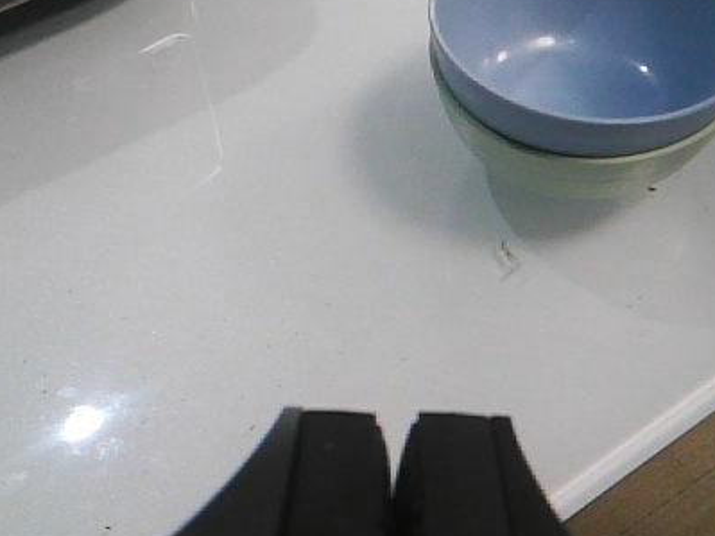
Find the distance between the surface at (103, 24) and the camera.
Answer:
around 49.6 centimetres
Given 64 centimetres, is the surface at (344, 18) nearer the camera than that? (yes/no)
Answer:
yes
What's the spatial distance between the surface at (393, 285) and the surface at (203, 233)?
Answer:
around 9.3 centimetres
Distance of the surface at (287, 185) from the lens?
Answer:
around 41.8 centimetres
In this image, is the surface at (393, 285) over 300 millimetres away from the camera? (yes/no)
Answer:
yes
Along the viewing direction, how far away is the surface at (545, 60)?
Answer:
around 42.2 centimetres
